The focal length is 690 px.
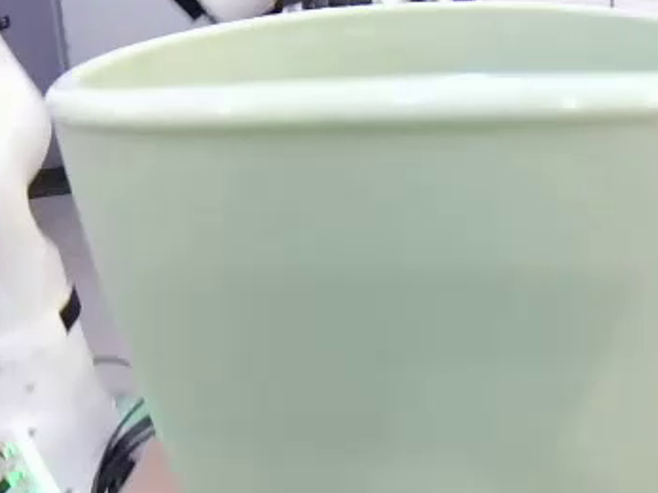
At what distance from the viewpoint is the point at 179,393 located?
0.222 feet

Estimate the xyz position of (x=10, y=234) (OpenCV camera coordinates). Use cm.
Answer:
(-26.4, -1.7, 52.9)

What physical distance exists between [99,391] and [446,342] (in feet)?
2.164

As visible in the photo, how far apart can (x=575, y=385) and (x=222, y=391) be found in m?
0.032

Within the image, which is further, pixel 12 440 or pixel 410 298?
pixel 12 440

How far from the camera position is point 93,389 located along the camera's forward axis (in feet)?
2.120

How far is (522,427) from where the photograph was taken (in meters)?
0.058

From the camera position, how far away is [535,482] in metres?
0.061

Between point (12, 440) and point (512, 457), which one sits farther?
point (12, 440)

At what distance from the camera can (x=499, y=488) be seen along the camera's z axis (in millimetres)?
61

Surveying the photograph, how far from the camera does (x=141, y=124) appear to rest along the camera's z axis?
55 millimetres

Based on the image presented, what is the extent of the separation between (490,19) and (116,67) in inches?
2.59

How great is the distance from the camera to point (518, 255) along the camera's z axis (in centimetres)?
5.1

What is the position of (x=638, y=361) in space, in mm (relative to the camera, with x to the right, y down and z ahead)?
(27, 10, 56)

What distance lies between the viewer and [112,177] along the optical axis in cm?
6.1

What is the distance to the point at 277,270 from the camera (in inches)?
2.16

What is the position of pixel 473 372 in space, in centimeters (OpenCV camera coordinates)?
(1.2, 1.0, 5.6)

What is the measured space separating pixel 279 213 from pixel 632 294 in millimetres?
30
